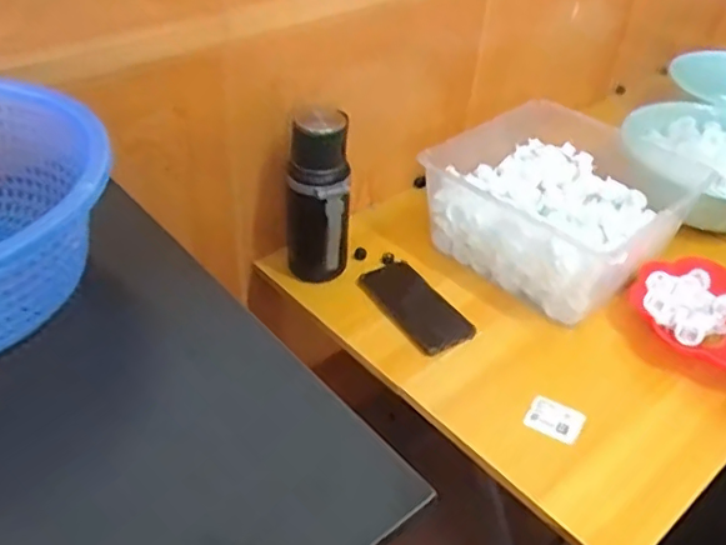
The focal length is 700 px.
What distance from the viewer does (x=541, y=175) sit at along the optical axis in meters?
1.05

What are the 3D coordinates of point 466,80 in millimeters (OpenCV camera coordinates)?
(164, -303, 1098)

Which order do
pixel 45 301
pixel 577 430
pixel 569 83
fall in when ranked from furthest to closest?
pixel 569 83
pixel 577 430
pixel 45 301

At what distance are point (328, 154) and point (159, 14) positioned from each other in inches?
10.33

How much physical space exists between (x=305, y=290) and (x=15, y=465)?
0.37 meters

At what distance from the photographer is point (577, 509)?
2.232 feet

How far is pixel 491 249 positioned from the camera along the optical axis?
92.3cm

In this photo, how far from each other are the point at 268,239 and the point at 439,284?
24.3cm

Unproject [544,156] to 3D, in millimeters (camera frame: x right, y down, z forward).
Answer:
(279, -178, 1070)

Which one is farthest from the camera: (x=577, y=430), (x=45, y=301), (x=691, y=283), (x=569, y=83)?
(x=569, y=83)

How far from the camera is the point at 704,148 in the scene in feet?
3.73

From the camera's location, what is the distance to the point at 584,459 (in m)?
0.73

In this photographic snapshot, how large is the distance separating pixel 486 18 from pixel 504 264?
39.5 centimetres

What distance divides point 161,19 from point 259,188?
314 mm

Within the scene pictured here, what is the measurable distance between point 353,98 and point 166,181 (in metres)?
0.27

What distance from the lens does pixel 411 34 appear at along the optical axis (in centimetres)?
93.4

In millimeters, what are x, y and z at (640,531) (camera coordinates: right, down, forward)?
(265, 248, 665)

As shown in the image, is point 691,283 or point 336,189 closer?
point 336,189

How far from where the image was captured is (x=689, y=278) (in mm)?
931

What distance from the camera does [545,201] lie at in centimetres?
103.4

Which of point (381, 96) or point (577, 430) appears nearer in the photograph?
point (577, 430)

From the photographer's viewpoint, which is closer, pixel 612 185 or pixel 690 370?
pixel 690 370

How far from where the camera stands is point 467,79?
1097 millimetres
